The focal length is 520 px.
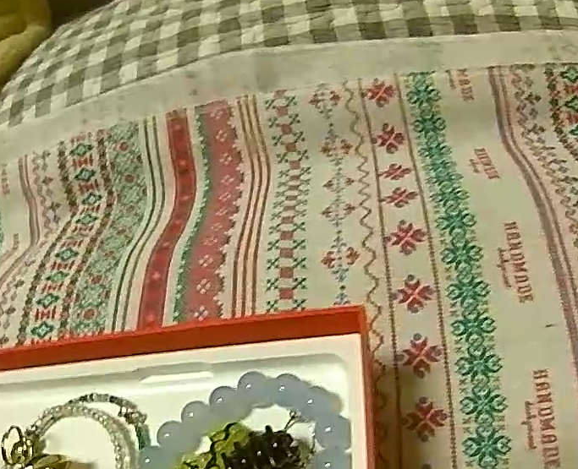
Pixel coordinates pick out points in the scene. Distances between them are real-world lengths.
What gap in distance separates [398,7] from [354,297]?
21.7 centimetres

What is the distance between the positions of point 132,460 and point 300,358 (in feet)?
0.232

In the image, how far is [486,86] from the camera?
0.280 m

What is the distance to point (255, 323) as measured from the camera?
0.565 feet

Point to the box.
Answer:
(162, 327)

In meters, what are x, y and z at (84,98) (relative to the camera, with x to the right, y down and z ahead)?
(-0.147, -0.108, 0.360)

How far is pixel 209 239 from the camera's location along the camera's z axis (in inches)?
10.80

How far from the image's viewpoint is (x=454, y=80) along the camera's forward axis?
0.283 m

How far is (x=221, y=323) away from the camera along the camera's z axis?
0.174 m

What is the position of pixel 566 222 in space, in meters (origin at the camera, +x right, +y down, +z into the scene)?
(0.128, -0.012, 0.220)

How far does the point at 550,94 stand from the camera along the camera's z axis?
0.897ft

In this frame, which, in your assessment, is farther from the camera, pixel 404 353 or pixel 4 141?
pixel 4 141

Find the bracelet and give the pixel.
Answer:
(289, 391)

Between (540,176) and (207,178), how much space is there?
0.191m

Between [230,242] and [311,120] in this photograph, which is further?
[311,120]

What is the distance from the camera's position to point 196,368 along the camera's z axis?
0.595 feet

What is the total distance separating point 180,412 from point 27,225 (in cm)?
23.4

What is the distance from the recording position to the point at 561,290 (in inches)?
8.00

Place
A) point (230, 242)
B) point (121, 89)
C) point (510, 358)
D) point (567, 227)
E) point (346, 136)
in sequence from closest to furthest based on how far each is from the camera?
1. point (510, 358)
2. point (567, 227)
3. point (230, 242)
4. point (346, 136)
5. point (121, 89)
